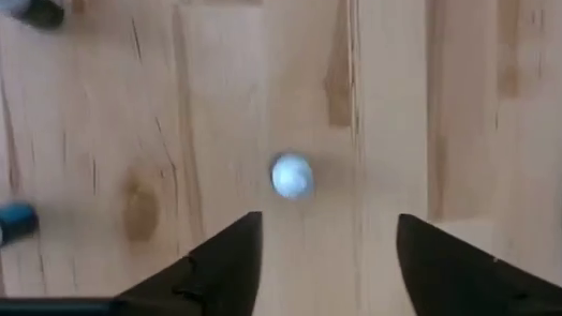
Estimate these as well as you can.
The distance between the camera and the surface at <237, 310> comes out to 8 centimeters.
The distance between the camera and the surface at <181, 228> comes out to 18 centimeters.
The distance between the camera and the surface at <407, 234> comes out to 10 centimeters.
The distance between the camera and the surface at <355, 192> comes out to 19 centimeters.
The distance between the camera and the surface at <41, 115> comes out to 17 centimeters.
